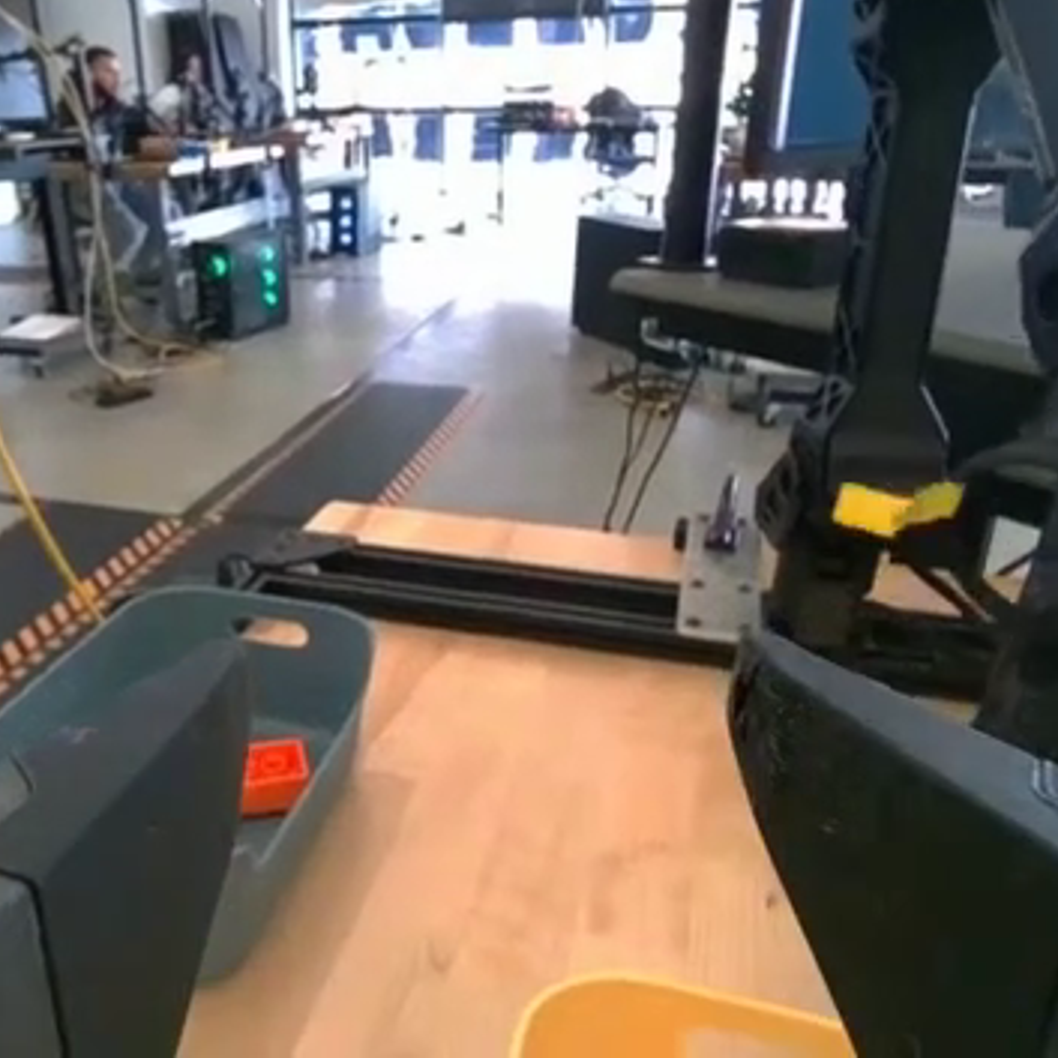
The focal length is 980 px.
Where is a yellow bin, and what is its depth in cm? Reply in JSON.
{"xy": [603, 1014], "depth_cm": 30.8}
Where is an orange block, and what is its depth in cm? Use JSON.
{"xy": [277, 756], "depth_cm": 49.2}
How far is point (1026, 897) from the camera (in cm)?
6.1
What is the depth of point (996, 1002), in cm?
6.5
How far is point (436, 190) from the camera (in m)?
5.42
